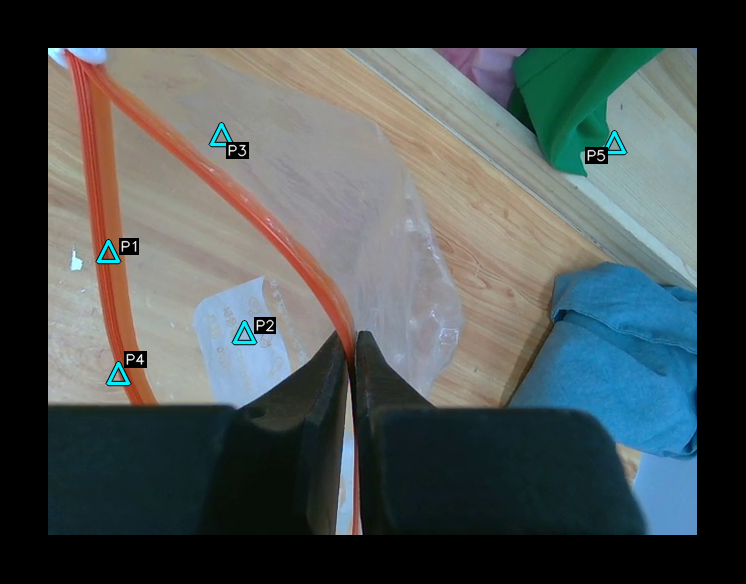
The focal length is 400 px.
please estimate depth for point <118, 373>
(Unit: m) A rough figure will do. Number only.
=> 0.29
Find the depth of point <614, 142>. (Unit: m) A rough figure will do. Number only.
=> 0.46
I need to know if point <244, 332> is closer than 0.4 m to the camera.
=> Yep
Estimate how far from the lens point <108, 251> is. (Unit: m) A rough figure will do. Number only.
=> 0.29
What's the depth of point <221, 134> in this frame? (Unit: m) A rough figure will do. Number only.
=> 0.31
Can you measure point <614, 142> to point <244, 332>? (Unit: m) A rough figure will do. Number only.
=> 0.47
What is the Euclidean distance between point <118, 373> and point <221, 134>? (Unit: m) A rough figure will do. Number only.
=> 0.20
